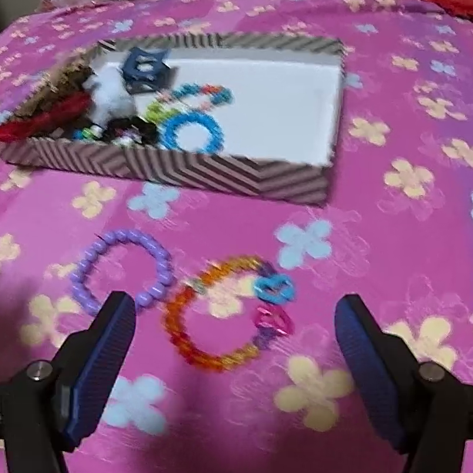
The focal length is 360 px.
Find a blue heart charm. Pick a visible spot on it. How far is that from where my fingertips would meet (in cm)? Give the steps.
Where the fingertips would meet: at (234, 303), depth ≈ 12.9 cm
Blue heart charm: at (275, 289), depth ≈ 19.6 cm
Ahead = object depth - fingertip depth = 19.6 - 12.9 = 6.7 cm
Right of the fingertips ≈ 2.4 cm
Down from the fingertips ≈ 1.1 cm
Straight-line distance = sqrt(ahead^2 + right^2 + down^2) = sqrt(6.7^2 + 2.4^2 + 1.1^2) = 7.2 cm
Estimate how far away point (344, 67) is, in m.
0.38
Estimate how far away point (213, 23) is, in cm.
49.4
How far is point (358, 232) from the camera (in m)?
0.22
